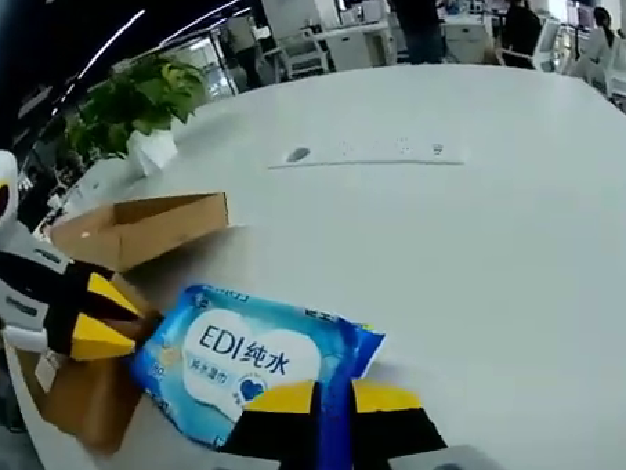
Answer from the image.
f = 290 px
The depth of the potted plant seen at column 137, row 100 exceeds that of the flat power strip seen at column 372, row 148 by 119 mm.
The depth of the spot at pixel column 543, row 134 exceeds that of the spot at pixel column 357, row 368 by 172 mm.
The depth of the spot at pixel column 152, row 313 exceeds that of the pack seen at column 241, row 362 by 59 mm.
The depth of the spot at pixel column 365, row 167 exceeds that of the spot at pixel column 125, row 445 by 197 mm.
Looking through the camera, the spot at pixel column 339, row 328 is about 180 mm away.
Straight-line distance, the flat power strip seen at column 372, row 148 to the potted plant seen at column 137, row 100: 531 mm.
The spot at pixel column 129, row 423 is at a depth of 192 mm.
